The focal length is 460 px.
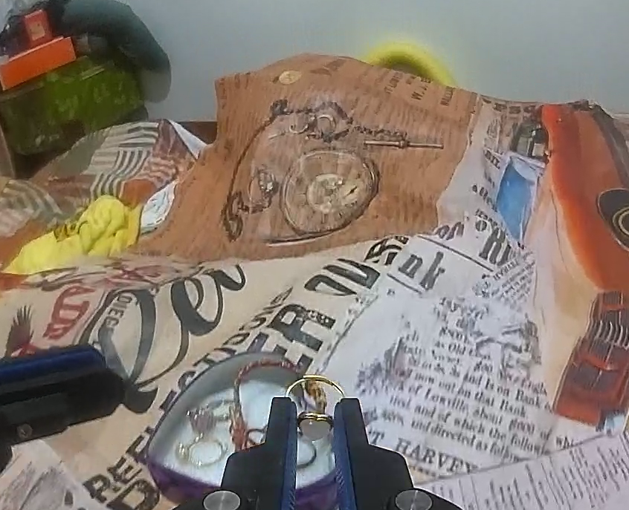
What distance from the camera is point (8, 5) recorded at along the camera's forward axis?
134.8 centimetres

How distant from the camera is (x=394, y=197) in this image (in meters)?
0.517

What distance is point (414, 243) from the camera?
0.401m

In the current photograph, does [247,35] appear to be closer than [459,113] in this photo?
No

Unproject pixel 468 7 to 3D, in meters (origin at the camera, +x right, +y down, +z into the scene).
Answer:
(0.440, -0.723, 1.133)

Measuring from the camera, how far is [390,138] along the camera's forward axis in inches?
23.21

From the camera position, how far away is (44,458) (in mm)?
225

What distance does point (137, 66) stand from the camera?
1606 millimetres

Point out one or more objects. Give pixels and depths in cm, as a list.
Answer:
- heart-shaped purple box (202,404): 24.2 cm

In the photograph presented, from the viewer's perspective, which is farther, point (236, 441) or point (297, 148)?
point (297, 148)

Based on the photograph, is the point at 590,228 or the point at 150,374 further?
the point at 590,228

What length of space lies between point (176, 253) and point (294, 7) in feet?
3.549

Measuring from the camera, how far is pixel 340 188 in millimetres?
579

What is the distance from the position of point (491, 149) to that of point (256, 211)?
328 mm

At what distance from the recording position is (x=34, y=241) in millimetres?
588

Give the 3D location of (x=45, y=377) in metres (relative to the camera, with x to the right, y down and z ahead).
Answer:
(-0.081, 0.035, 0.118)

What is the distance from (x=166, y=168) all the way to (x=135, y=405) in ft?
2.636

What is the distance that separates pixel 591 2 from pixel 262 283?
4.078ft
